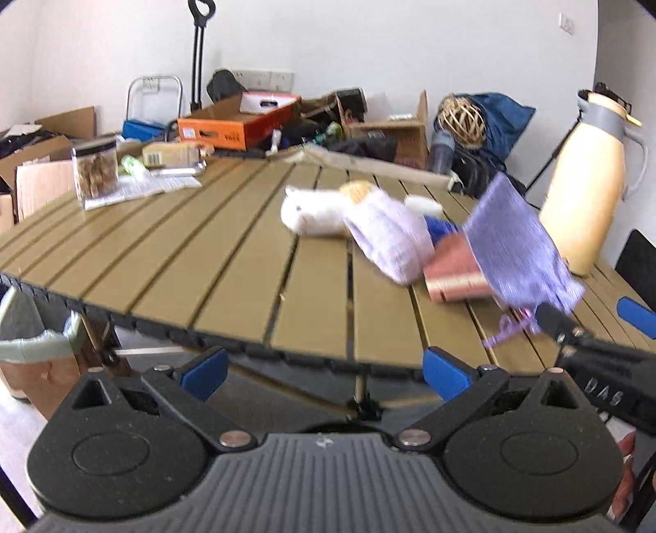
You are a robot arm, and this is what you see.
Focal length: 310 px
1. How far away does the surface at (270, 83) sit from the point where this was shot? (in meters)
That's 1.017 meters.
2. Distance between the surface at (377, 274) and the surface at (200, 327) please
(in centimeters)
Just about 17.7 centimeters.
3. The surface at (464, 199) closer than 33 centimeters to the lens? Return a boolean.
false
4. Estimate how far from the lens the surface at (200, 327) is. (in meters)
Depth: 0.210 meters.
